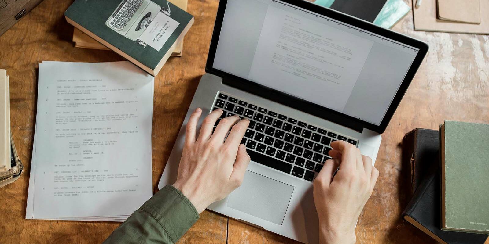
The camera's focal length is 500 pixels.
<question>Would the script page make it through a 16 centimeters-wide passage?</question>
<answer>No</answer>
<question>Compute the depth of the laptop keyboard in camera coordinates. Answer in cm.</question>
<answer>94.1 centimeters</answer>
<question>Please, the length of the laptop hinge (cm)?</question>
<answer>28.3 centimeters</answer>
